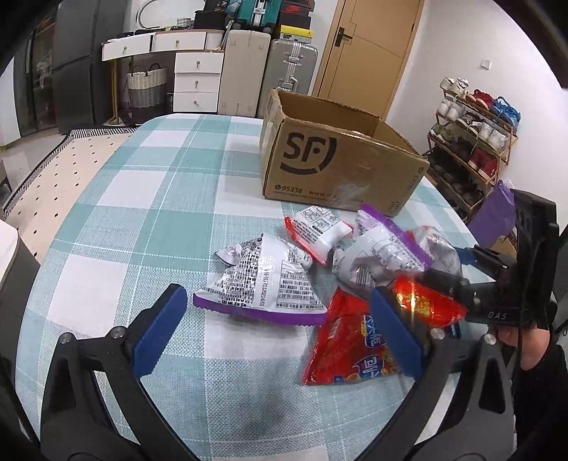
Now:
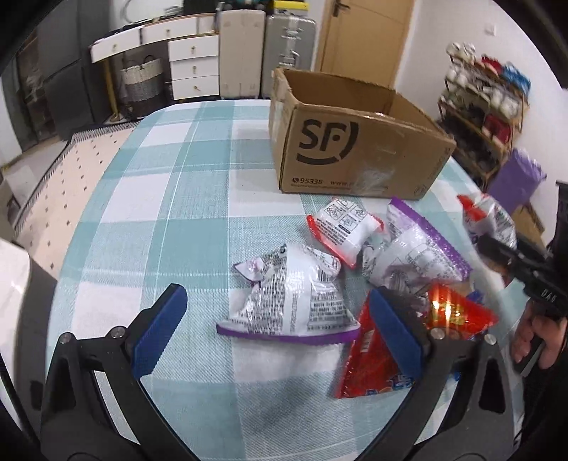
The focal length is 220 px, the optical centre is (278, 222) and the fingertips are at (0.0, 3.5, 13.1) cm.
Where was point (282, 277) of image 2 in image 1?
[257, 254]
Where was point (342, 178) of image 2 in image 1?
[320, 189]
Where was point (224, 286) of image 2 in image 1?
[204, 270]
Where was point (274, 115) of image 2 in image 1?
[265, 132]
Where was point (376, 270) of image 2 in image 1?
[344, 264]
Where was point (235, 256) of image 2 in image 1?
[217, 246]
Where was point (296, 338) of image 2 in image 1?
[266, 313]
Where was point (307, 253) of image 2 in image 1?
[281, 243]
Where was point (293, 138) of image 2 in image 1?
[278, 148]
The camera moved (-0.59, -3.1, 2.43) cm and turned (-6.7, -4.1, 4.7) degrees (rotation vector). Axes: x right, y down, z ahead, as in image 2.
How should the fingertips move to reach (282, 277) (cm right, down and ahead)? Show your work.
Same point in image 1: (257, 254)
Lens distortion: small
Without the rotation = (257, 254) rotated by (6.7, 4.1, -4.7) degrees = (275, 229)
Parallax in y = 229 - 277 = -48 px
Pixels from centre = 229 - 222 = 7 px
Depth = (focal length * move down - pixels from centre * move ahead) / parallax = (220 * (-3.1) - 7 * 2.43) / (-48) = (-682 - 17.01) / (-48) = -699.01 / (-48) = 14.6 cm
Right of the camera = (x - centre x) * depth / focal length = (282 - 278) * 14.6 / 220 = 0.3 cm
Down from the camera = (y - centre y) * depth / focal length = (277 - 222) * 14.6 / 220 = 3.6 cm
Offset = (right, down, depth) - fingertips = (0.3, 3.6, 14.6) - (0.0, 3.5, 13.1) = (0.3, 0.1, 1.5) cm
Would closing now pinch that exact spot? maybe
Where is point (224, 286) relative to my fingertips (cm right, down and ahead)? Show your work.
Same point in image 1: (204, 270)
Lens distortion: small
Without the rotation = (204, 270) rotated by (6.7, 4.1, -4.7) degrees = (225, 248)
Parallax in y = 248 - 286 = -38 px
Pixels from centre = 248 - 222 = 26 px
Depth = (focal length * move down - pixels from centre * move ahead) / parallax = (220 * (-3.1) - 26 * 2.43) / (-38) = (-682 - 63.18) / (-38) = -745.18 / (-38) = 19.6 cm
Right of the camera ~ -5.1 cm
Down from the camera ~ 6.0 cm
Offset = (right, down, depth) - fingertips = (-5.1, 6.0, 19.6) - (0.0, 3.5, 13.1) = (-5.1, 2.5, 6.5) cm
Would closing now pinch that exact spot? no
